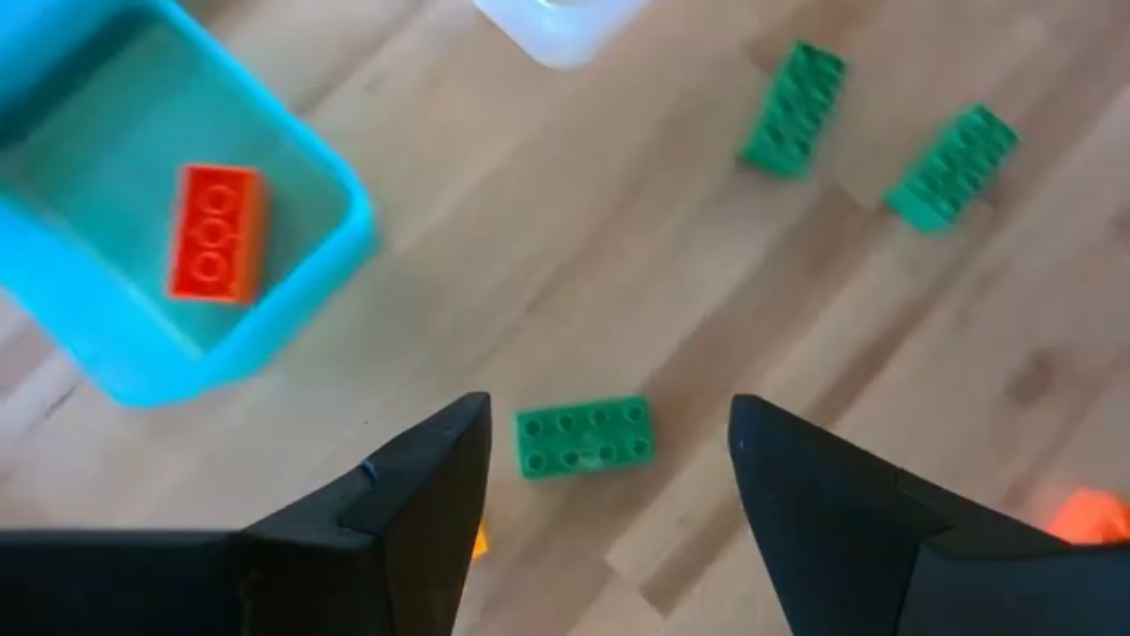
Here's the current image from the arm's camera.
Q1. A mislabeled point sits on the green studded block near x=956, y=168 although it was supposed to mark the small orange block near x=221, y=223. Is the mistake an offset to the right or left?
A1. right

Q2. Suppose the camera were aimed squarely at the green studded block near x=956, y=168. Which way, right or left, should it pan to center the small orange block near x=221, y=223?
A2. left

